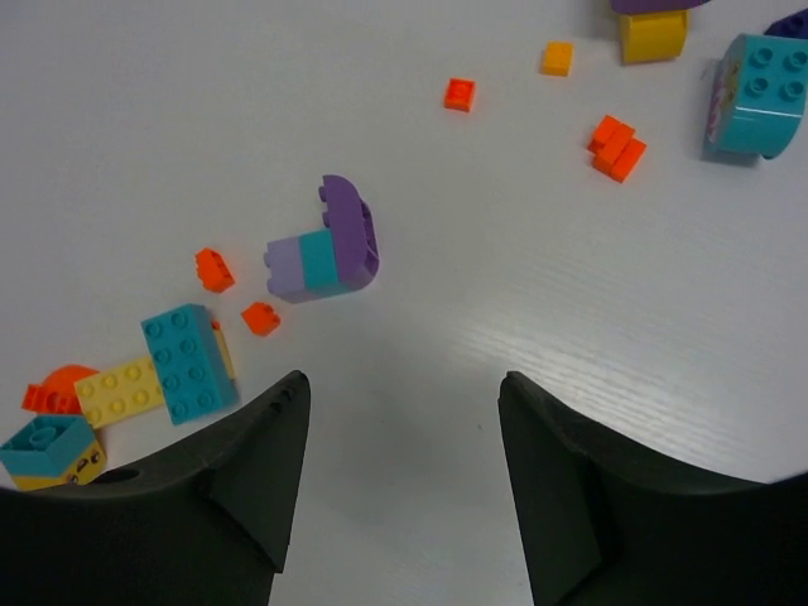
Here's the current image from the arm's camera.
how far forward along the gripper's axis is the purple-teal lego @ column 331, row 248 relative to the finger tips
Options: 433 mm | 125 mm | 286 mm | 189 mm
125 mm
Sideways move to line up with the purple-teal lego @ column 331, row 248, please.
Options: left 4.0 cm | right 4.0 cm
left 4.0 cm
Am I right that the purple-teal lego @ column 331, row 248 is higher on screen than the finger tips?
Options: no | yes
yes
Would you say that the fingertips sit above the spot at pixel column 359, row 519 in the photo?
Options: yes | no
yes
